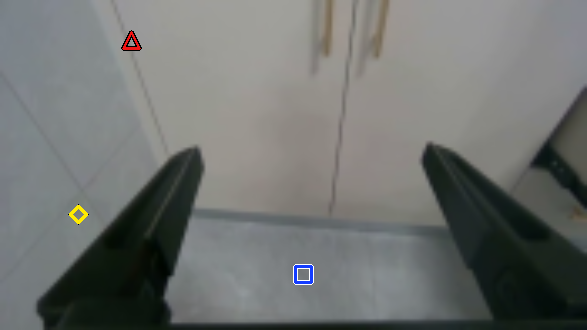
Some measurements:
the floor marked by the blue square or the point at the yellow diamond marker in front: the point at the yellow diamond marker
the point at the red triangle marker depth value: 541 mm
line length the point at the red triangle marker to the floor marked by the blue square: 697 mm
